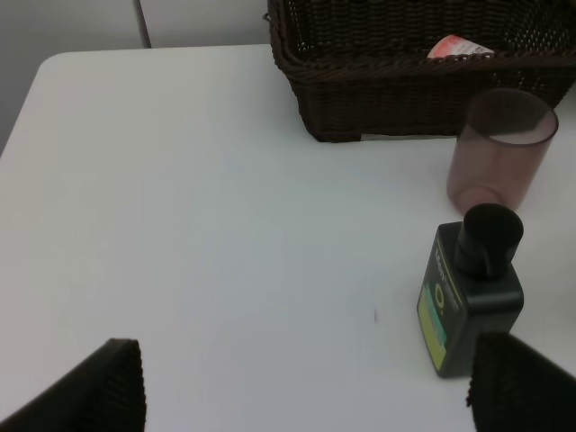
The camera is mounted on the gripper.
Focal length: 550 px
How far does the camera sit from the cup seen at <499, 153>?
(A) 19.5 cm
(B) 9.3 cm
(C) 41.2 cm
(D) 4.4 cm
C

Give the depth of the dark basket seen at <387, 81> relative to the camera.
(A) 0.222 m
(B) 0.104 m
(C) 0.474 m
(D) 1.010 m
C

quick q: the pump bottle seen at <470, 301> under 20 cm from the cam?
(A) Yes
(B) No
B

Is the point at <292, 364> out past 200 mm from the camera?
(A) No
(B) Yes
B

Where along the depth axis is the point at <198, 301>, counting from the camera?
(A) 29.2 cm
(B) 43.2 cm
B

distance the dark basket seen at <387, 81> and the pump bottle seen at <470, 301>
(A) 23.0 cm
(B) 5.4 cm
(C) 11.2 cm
A

